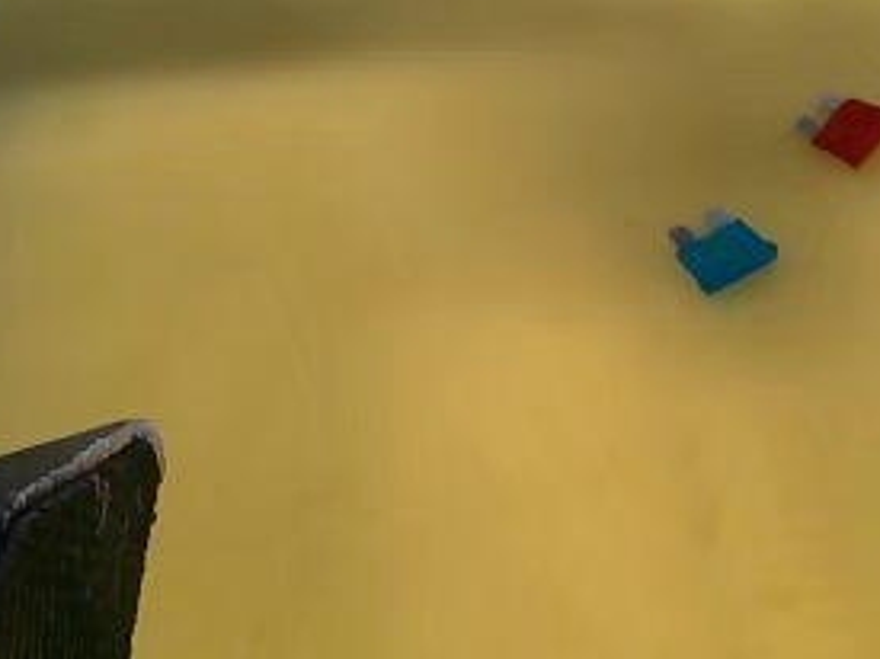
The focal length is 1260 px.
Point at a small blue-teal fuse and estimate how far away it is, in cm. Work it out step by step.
Location: (721, 251)
Endpoints: (685, 265), (754, 230)
Span in pixels = sqrt((754 - 685)^2 + (265 - 230)^2) = 77 px
Actual span ≈ 1.8 cm
Depth = focal length * actual span / span in pixels = 1260 * 1.8 / 77 = 29.5 cm
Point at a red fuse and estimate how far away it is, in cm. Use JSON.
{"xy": [843, 129], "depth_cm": 29.0}
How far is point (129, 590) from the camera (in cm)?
9.6
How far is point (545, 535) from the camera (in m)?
0.238
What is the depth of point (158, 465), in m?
0.102
